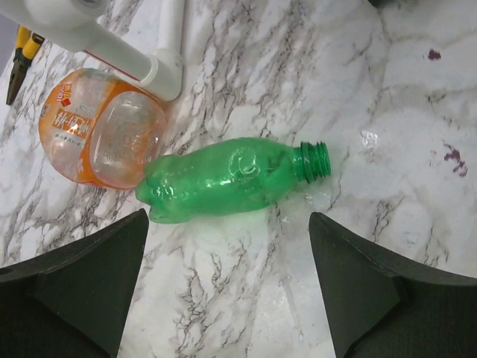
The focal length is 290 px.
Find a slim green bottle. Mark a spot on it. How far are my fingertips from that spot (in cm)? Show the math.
Where the fingertips would meet: pixel (227, 219), depth ≈ 14.9 cm
Slim green bottle: pixel (231, 175), depth ≈ 21.6 cm
Forward = object depth − fingertip depth = 21.6 − 14.9 = 6.7 cm
Right of the fingertips ≈ 0.0 cm
Down from the fingertips ≈ -2.4 cm
Distance = √(forward² + right² + down²) = √(6.7² + 0.0² + (-2.4)²) = 7.1 cm
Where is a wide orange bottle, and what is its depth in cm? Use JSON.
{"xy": [97, 127], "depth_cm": 25.9}
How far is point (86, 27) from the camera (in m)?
0.201
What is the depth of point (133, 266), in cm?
13.2
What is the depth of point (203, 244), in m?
0.280
